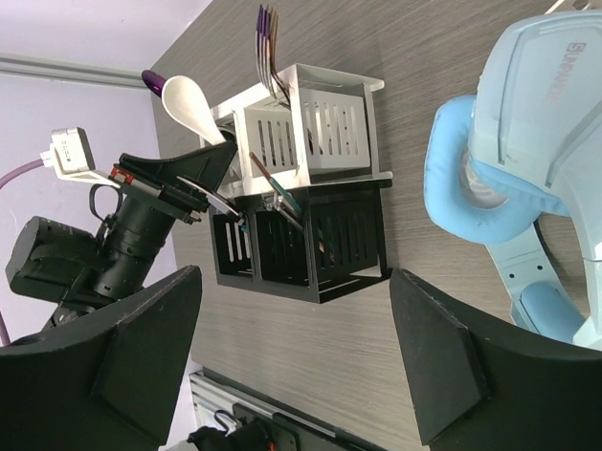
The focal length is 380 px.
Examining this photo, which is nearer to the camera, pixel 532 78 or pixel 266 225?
pixel 532 78

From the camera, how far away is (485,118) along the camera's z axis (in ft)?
0.62

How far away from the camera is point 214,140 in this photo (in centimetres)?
41.5

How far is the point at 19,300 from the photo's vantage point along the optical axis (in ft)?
2.33

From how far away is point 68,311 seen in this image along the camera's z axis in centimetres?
37.4

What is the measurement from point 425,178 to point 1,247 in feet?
2.55

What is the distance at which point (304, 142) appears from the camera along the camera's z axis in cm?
33.3

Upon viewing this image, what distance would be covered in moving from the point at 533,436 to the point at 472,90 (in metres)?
0.34

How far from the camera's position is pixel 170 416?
0.371 ft

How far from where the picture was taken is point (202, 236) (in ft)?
2.54

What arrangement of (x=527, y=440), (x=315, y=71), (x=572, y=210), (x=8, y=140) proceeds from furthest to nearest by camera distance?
(x=8, y=140)
(x=315, y=71)
(x=572, y=210)
(x=527, y=440)

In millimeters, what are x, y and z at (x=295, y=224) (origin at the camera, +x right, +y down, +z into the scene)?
(-5, -1, 332)

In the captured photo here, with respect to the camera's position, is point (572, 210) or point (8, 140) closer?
point (572, 210)

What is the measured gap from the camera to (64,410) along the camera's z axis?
0.06m

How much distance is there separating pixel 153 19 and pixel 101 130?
286 mm

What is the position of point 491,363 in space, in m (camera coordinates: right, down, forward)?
(0.035, 0.026, 0.069)

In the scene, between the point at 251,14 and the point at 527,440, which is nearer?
the point at 527,440

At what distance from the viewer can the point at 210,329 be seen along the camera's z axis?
807mm

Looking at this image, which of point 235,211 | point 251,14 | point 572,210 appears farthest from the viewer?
point 251,14

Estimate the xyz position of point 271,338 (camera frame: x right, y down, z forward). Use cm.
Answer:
(-5.0, 19.2, 63.5)

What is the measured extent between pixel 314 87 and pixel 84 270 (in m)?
0.28

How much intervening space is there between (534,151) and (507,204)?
0.429 ft

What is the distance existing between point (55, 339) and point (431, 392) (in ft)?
0.29
